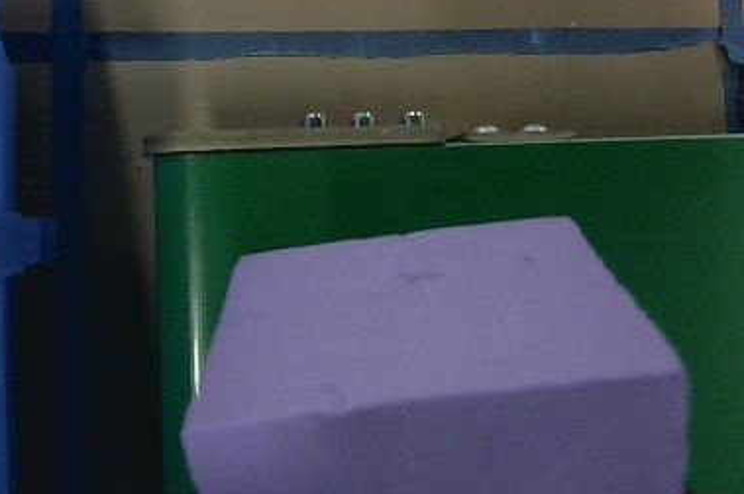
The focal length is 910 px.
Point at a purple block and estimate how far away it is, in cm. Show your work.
Location: (436, 418)
Opposite edges: (191, 411), (686, 411)
Apparent span = 686 - 191 = 495 px
Real span ≈ 5.9 cm
Depth = focal length · real span / apparent span = 910 · 5.9 / 495 = 10.8 cm
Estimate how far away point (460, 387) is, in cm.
10.7
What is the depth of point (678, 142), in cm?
26.3
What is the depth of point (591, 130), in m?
0.333
